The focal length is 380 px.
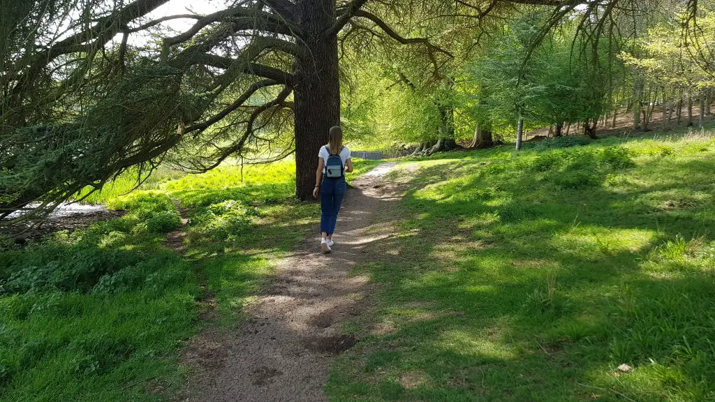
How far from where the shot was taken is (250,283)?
5.53 meters

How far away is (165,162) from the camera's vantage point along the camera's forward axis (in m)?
8.18

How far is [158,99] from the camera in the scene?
19.7 ft

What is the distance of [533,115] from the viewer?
68.3 feet

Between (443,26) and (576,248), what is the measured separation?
27.9 ft

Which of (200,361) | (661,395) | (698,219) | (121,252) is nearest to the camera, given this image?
(661,395)

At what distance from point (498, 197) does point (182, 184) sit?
16589 millimetres

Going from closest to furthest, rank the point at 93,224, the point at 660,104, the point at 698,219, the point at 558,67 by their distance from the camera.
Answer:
1. the point at 698,219
2. the point at 93,224
3. the point at 558,67
4. the point at 660,104

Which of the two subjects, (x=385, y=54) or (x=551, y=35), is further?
(x=385, y=54)

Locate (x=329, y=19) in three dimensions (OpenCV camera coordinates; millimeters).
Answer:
(-721, -4738, 9961)

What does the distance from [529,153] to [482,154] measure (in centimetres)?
464

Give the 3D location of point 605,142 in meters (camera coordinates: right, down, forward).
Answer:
(11.94, -2.81, 18.38)

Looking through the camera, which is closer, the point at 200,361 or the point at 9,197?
the point at 200,361

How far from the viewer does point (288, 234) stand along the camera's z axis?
814 centimetres

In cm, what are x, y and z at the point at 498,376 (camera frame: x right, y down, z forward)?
(105, 131, 285)

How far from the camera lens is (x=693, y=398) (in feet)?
7.04

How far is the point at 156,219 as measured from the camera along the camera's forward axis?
9.40 meters

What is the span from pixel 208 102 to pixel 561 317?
6083 millimetres

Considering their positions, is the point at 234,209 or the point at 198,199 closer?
the point at 234,209

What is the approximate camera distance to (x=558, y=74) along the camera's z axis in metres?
19.2

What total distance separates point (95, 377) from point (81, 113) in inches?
170

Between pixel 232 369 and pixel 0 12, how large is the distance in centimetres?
568

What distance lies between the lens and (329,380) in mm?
3178
